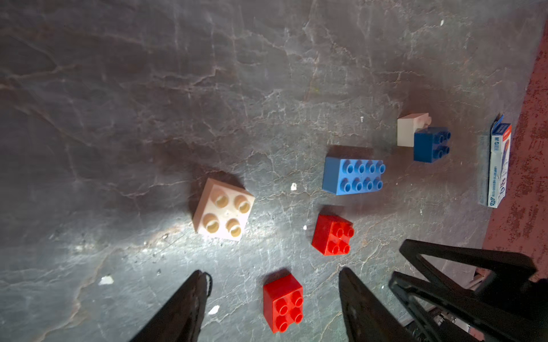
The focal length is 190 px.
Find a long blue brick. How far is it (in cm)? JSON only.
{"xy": [351, 176], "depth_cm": 18.2}
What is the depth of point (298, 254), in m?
0.19
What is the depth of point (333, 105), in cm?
18.3
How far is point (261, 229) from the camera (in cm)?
16.6
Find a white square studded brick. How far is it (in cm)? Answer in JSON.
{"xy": [221, 215], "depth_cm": 12.6}
